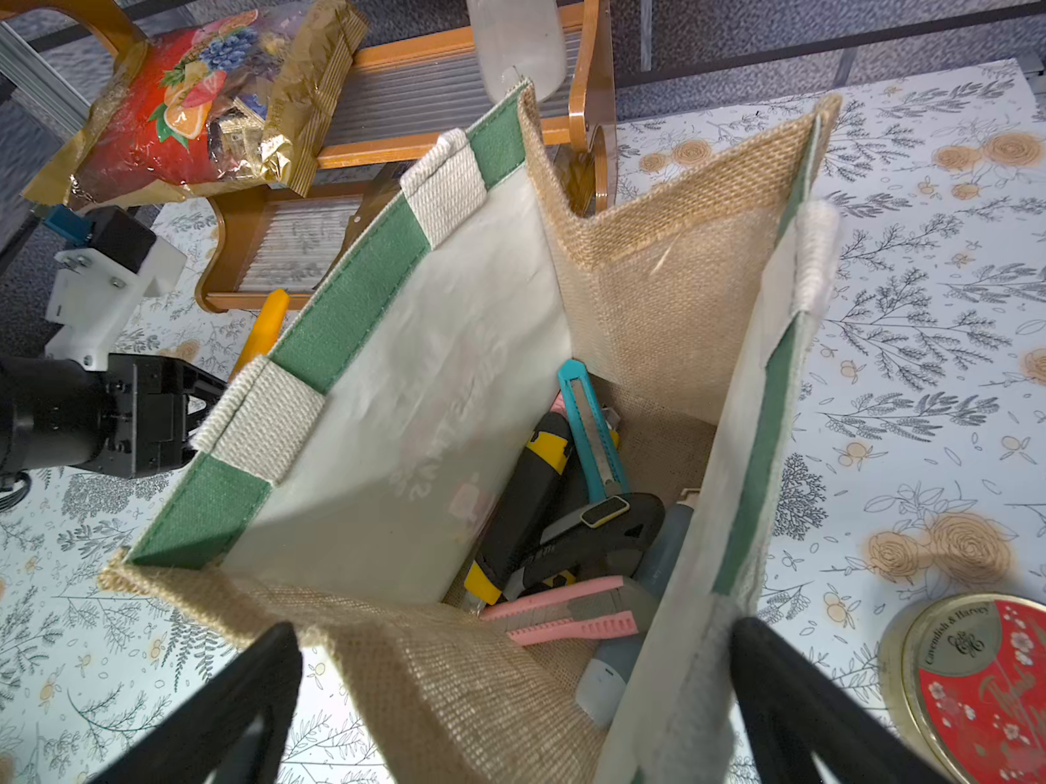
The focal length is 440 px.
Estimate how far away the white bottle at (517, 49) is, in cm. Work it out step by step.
True span: about 6.2 cm
Edge pixels: (476, 52), (565, 47)
Apparent span = sqrt((565 - 476)^2 + (52 - 47)^2) = 89 px
Depth = focal length * true span / apparent span = 440 * 6.2 / 89 = 30.7 cm
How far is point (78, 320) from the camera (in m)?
0.266
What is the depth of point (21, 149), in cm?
60.5
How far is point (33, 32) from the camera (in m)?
0.574
